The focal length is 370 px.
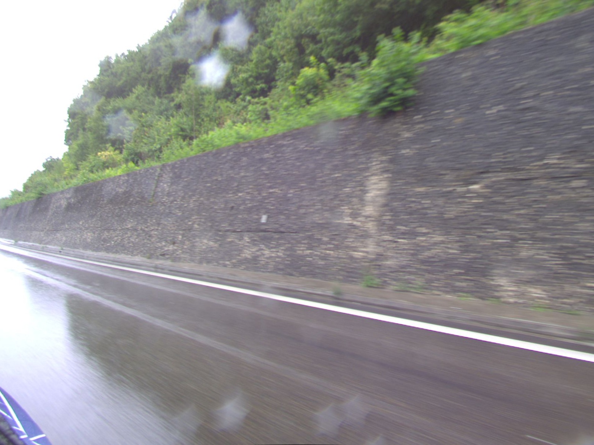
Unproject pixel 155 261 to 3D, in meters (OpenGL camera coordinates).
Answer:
(-5.48, -1.48, -14.40)

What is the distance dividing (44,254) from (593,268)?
81.4 ft

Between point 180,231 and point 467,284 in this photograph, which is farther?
point 180,231

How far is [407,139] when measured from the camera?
821cm

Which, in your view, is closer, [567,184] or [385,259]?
[567,184]

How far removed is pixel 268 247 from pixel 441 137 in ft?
17.2

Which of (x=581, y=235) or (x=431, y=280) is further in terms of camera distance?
(x=431, y=280)

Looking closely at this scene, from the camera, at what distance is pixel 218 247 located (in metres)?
12.0

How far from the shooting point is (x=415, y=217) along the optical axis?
7587 mm

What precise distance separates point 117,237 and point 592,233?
1816cm

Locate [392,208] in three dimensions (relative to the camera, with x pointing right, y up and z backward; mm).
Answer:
(2084, 292, -8044)

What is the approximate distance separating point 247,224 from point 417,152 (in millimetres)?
5501

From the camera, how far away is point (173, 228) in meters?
14.5

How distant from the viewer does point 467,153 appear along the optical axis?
280 inches

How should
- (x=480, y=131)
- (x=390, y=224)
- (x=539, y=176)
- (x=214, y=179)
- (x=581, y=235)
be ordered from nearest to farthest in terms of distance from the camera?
(x=581, y=235) → (x=539, y=176) → (x=480, y=131) → (x=390, y=224) → (x=214, y=179)

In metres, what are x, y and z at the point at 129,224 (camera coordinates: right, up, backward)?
(-7.91, -0.07, -17.56)

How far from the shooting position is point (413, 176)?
7865 millimetres

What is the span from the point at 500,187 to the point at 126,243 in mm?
15563

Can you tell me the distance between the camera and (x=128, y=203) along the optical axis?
720 inches

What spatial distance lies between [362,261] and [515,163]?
347cm

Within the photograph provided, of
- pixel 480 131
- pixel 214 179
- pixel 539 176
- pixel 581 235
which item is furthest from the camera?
pixel 214 179

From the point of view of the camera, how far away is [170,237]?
14237 mm

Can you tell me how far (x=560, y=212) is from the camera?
5.87 m
